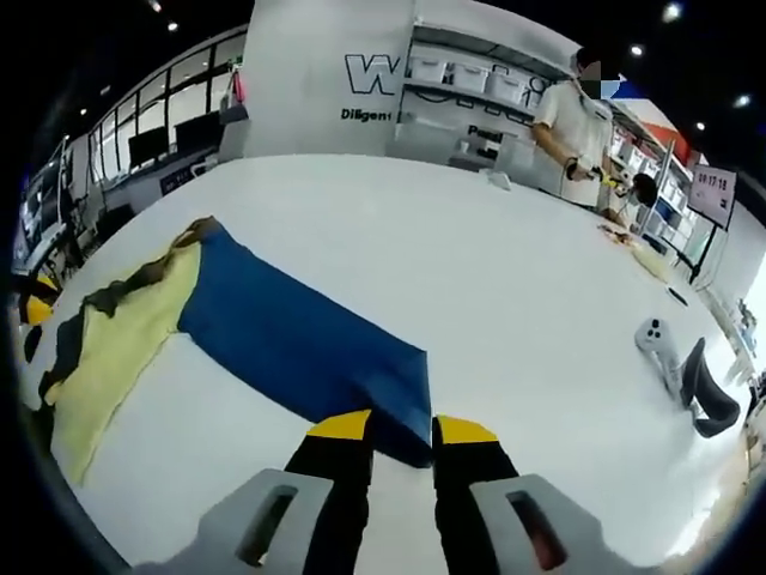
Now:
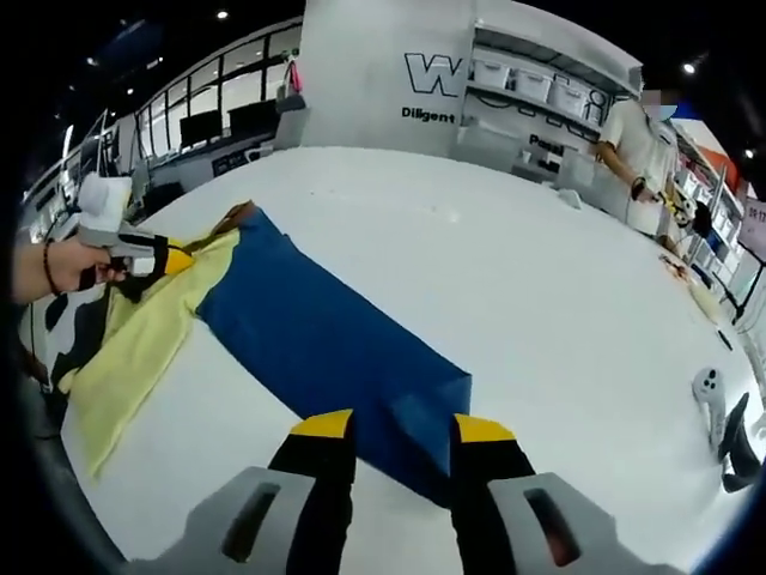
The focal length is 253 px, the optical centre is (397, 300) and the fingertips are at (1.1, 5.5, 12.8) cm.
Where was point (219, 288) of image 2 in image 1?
[190, 300]
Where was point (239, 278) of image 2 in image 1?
[207, 290]
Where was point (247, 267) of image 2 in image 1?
[213, 279]
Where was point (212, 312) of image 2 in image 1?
[185, 322]
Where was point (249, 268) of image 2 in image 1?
[215, 280]
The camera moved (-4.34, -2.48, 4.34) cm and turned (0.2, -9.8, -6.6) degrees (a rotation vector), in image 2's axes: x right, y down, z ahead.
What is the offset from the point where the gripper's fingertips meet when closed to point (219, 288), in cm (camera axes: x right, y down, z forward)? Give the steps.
Same point in image 1: (190, 300)
Lens distortion: too large to triangulate
Depth ≈ 21.6 cm
Right of the camera ≈ -18.5 cm
Down from the camera ≈ -1.3 cm
From the fingertips = (right, down, depth) − fingertips = (-18.5, -1.3, 21.6) − (1.1, 5.5, 12.8) = (-19.6, -6.8, 8.8) cm
Would closing now pinch that exact spot? no
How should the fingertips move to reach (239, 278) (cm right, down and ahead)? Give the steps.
Same point in image 1: (207, 290)
Lens distortion: too large to triangulate
Depth ≈ 23.1 cm
Right of the camera ≈ -16.8 cm
Down from the camera ≈ -2.3 cm
From the fingertips = (right, down, depth) − fingertips = (-16.8, -2.3, 23.1) − (1.1, 5.5, 12.8) = (-17.9, -7.8, 10.3) cm
Would closing now pinch that exact spot? no
